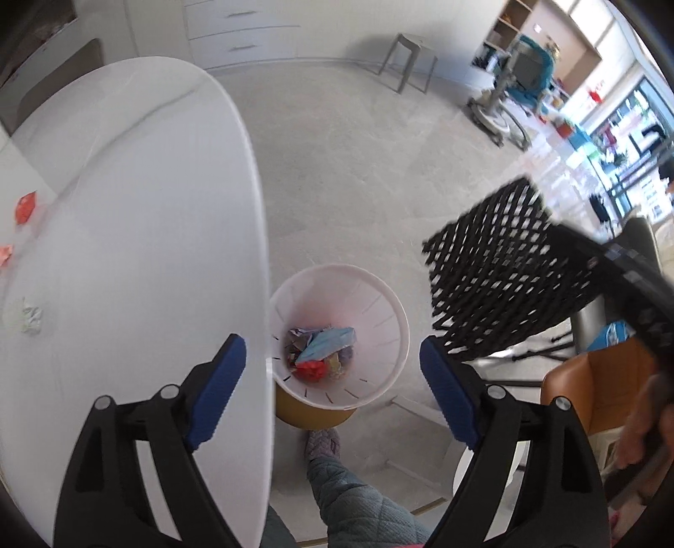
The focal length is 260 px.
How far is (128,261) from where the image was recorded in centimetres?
18.3

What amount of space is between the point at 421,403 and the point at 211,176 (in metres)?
1.02

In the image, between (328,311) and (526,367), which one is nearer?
(328,311)

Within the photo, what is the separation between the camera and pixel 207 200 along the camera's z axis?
0.696 feet

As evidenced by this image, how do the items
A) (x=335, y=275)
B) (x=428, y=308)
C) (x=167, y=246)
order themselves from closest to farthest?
(x=167, y=246) → (x=335, y=275) → (x=428, y=308)

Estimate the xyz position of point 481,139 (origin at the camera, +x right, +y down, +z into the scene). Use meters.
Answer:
(1.131, -1.027, 1.529)

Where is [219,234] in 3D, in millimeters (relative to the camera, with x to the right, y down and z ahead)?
(-95, -35, 204)

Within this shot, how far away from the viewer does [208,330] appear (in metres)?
0.18

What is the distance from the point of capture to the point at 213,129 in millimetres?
240

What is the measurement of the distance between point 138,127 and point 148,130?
0.082 feet

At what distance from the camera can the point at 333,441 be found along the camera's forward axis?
77.3 centimetres

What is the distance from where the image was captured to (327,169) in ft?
3.82

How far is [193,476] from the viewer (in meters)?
0.04

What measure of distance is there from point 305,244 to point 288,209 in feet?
0.59

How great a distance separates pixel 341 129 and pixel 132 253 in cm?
136.3

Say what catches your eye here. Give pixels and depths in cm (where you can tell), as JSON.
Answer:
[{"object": "pink scrap", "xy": [5, 255]}, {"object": "white oval table", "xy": [127, 169], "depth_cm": 21.0}, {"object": "red wrapper", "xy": [26, 207]}, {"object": "white bin", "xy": [392, 312], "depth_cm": 45.9}, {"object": "orange chair", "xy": [598, 388]}]

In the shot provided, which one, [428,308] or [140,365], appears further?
[428,308]

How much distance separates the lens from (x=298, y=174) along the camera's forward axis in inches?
44.41
